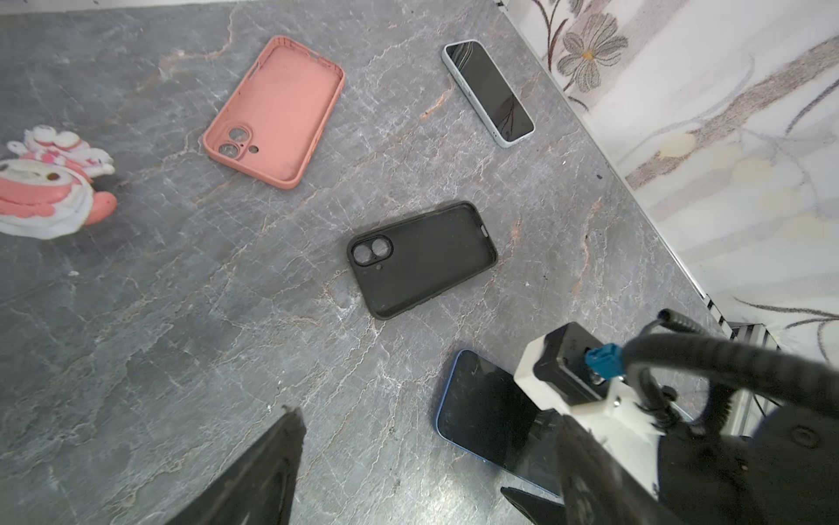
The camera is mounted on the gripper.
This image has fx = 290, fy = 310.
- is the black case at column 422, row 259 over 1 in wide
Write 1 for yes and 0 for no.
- 1
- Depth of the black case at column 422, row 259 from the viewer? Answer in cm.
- 28.4 cm from the camera.
